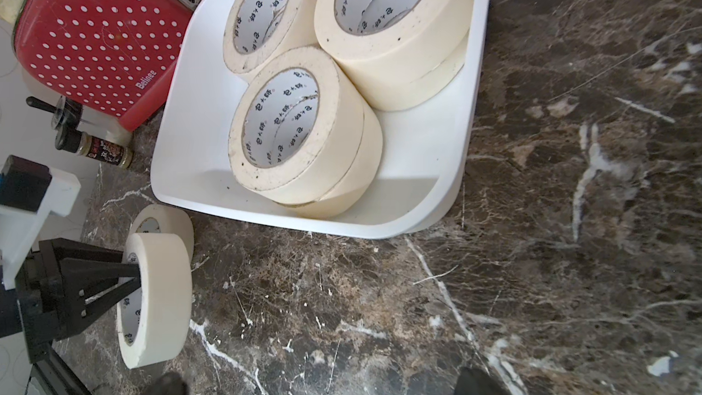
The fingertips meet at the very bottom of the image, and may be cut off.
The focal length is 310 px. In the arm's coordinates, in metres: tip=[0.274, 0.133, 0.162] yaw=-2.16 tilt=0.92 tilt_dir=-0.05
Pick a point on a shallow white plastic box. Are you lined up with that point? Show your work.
Shallow white plastic box: pixel (193, 172)
Going straight down, the gripper lands at: (446, 345)
Gap right in the picture ≈ -0.290 m
Gap up in the picture ≈ 0.177 m
Picture right, in the arm's axes = (cos(yaw), sin(yaw)) = (cos(-2.16), sin(-2.16)) = (-0.556, -0.831)
Picture up, in the arm's axes = (-sin(yaw), cos(yaw)) = (0.831, -0.556)
Move = gap right * picture right + gap up * picture up = -0.290 * (-0.556, -0.831) + 0.177 * (0.831, -0.556) = (0.308, 0.143) m
New position = tip + move = (0.274, 0.133) + (0.308, 0.143) = (0.582, 0.276) m
Distance to move = sqrt(0.308^2 + 0.143^2) = 0.340 m
Lined up (within 0.02 m)? 0.340 >= 0.02, so no
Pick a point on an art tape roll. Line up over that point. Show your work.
Art tape roll: pixel (153, 312)
Going straight down, the gripper lands at: (446, 345)
Gap right in the picture ≈ -0.215 m
Gap up in the picture ≈ 0.016 m
Picture right, in the arm's axes = (cos(yaw), sin(yaw)) = (cos(-2.16), sin(-2.16)) = (-0.556, -0.831)
Picture up, in the arm's axes = (-sin(yaw), cos(yaw)) = (0.831, -0.556)
Move = gap right * picture right + gap up * picture up = -0.215 * (-0.556, -0.831) + 0.016 * (0.831, -0.556) = (0.133, 0.170) m
New position = tip + move = (0.274, 0.133) + (0.133, 0.170) = (0.407, 0.303) m
Distance to move = sqrt(0.133^2 + 0.170^2) = 0.216 m
Lined up before the move (within 0.02 m)? 0.216 >= 0.02, so no
